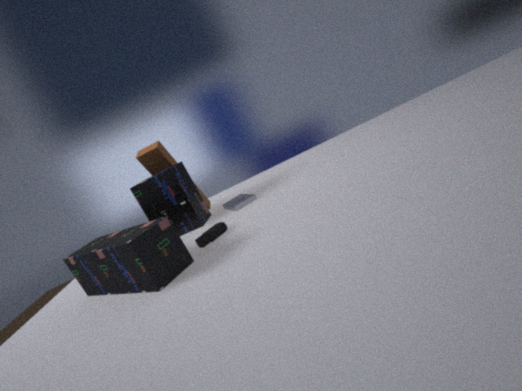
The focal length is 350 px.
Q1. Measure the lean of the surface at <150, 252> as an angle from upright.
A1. 0°

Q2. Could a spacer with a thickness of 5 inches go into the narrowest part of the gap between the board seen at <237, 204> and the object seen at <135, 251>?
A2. Yes

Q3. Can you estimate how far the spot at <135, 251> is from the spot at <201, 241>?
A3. 5 inches

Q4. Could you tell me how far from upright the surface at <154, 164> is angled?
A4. 25°

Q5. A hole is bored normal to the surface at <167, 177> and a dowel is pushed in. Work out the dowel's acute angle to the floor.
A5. 0°

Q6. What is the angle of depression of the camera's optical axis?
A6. 13°

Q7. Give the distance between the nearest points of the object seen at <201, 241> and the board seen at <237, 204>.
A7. 3 inches

